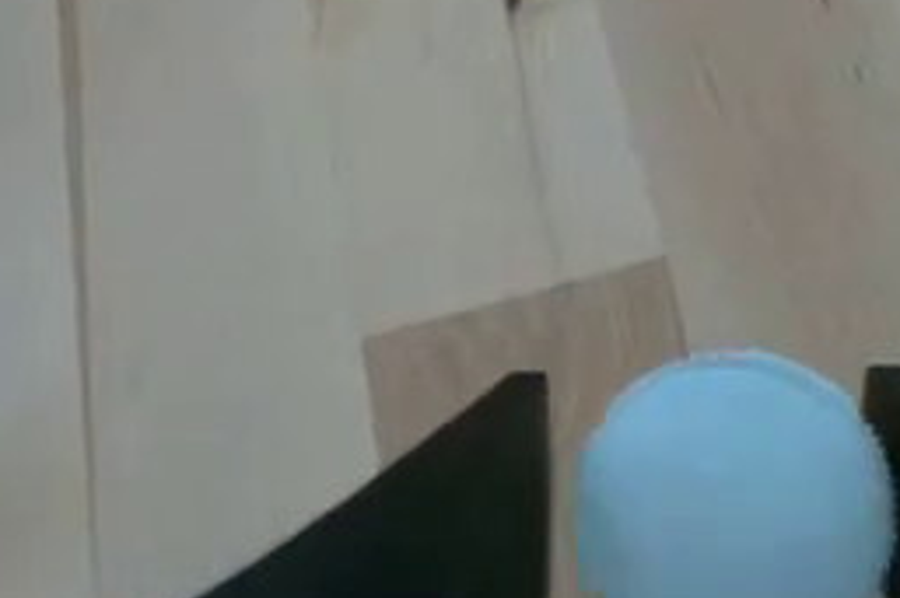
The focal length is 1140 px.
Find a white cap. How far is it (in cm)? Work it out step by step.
Location: (733, 487)
Opposite edges: (579, 515), (891, 515)
Size in pixels = 891 - 579 = 312 px
True size ≈ 2.5 cm
Distance from the camera = focal length × true size / size in pixels = 1140 × 2.5 / 312 = 9.1 cm
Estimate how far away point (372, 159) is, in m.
0.18
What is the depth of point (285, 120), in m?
0.18
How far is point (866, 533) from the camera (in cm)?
8.9
